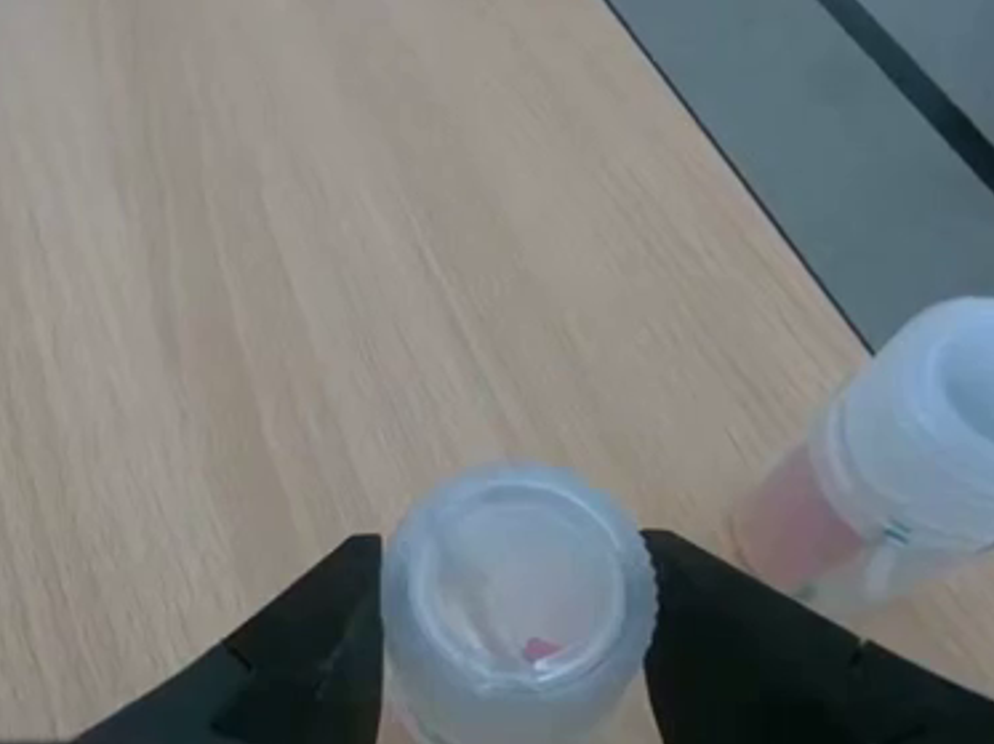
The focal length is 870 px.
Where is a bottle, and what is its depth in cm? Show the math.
Pixel: (971, 436)
Edges: (870, 362), (976, 554)
Size in the image = √((976 − 870)² + (554 − 362)²) = 219 px
Physical size ≈ 3.1 cm
Distance = focal length × physical size ÷ size in the image = 870 × 3.1 ÷ 219 = 12.3 cm
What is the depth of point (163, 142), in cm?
20.8
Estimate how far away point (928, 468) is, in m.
0.118
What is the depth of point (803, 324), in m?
0.192
